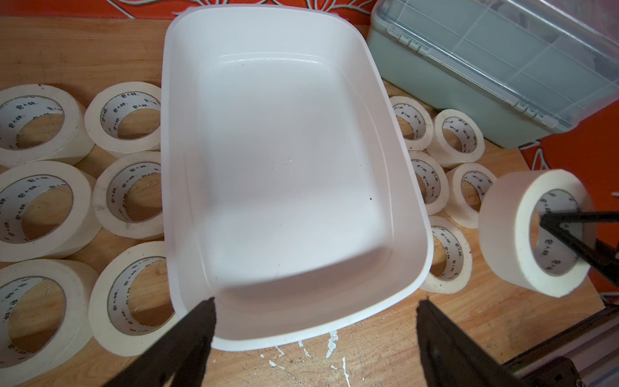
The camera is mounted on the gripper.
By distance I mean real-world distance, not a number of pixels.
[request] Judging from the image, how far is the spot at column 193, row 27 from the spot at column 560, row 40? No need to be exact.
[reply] Approximately 55 cm.
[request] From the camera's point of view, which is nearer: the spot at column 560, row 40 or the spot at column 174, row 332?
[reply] The spot at column 174, row 332, by the look of it.
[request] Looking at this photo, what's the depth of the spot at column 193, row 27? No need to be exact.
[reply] Approximately 35 cm.
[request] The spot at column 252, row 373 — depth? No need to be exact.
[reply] The depth is 28 cm.
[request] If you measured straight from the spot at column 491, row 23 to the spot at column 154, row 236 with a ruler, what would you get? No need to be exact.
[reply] I'd say 56 cm.
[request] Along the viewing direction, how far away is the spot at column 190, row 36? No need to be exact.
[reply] It's about 35 cm away.
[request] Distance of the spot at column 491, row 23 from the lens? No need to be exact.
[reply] The spot at column 491, row 23 sits about 32 cm away.
